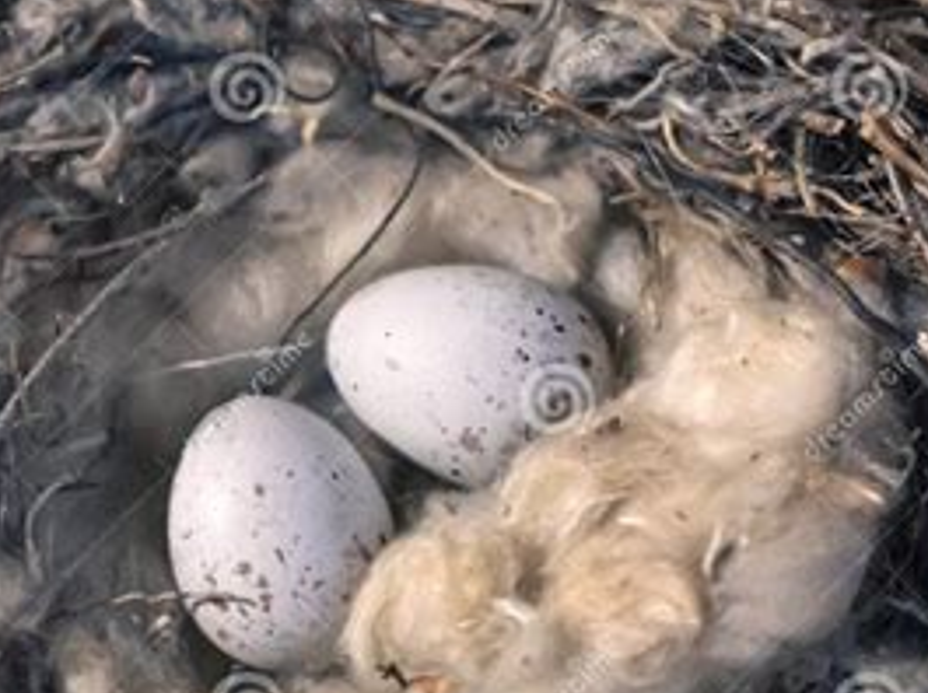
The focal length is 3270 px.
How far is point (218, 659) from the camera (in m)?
0.234
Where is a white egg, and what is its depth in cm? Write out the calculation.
Location: (467, 365)
Opposite edges: (330, 358), (607, 372)
Apparent size = sqrt((607 - 330)**2 + (372 - 358)**2) = 277 px
Real size ~ 1.9 cm
Distance = focal length * real size / apparent size = 3270 * 1.9 / 277 = 22.4 cm
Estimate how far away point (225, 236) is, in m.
0.232
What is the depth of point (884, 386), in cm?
21.7
